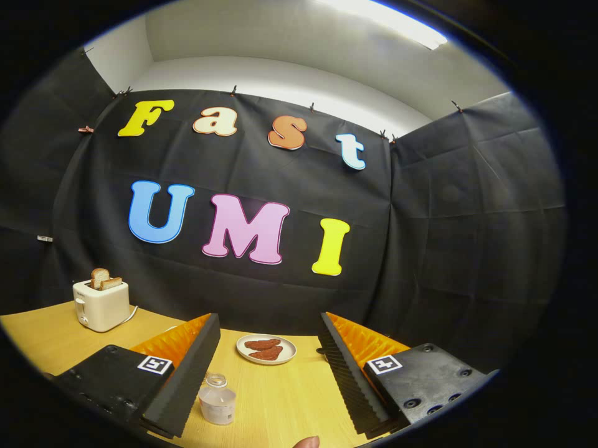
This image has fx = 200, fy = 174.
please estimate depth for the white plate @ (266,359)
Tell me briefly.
Depth: 46.3 centimetres.
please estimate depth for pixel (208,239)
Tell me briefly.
Depth: 78.8 centimetres.
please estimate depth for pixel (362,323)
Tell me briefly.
Depth: 93.0 centimetres.
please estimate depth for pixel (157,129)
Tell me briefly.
Depth: 77.7 centimetres.
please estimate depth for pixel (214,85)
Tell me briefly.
Depth: 98.3 centimetres.
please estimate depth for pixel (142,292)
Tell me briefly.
Depth: 66.2 centimetres.
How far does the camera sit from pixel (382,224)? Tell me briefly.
Close to 103.7 centimetres.
